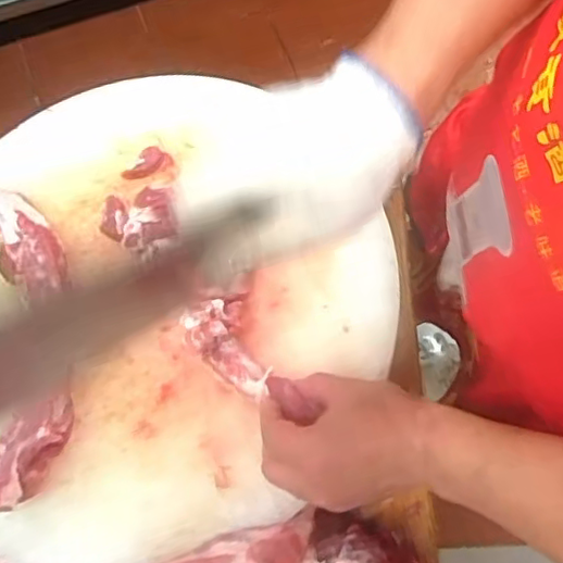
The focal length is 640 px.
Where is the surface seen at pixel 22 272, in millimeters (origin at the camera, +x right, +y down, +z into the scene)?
(-203, -14, 565)

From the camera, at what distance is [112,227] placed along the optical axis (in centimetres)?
58.7

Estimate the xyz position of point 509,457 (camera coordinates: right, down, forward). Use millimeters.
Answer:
(140, 104, 395)

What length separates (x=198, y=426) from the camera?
1.800 ft

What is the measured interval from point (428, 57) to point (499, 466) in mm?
250

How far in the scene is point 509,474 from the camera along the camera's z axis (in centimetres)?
39.4

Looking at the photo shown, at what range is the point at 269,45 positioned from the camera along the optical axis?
1.642 metres

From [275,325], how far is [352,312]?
65 millimetres

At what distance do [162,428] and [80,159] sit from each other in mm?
253

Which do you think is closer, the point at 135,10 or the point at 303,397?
the point at 303,397

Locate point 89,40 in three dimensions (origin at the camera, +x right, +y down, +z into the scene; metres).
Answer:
(-0.471, -0.609, 1.614)

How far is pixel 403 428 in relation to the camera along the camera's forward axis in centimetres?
43.9

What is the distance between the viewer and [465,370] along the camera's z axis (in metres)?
0.691

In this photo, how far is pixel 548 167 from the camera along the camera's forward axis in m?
0.295

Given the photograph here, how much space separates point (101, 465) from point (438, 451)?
26.9cm

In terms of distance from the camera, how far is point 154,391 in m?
0.558

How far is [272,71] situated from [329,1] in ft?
0.808

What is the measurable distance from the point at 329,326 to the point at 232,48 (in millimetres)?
1269

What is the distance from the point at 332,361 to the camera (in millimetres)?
540
